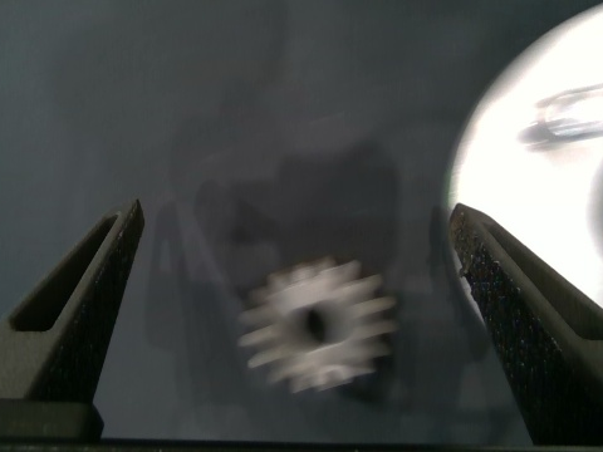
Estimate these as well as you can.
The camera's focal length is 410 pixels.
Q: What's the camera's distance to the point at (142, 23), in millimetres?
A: approximately 143 mm
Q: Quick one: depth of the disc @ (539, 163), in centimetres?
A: approximately 14.3 cm
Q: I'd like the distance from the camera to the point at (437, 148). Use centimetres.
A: approximately 14.9 cm
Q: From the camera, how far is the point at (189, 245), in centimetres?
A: approximately 15.1 cm
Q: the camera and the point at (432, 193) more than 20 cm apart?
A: no
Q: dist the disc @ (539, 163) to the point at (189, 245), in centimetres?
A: approximately 12.5 cm
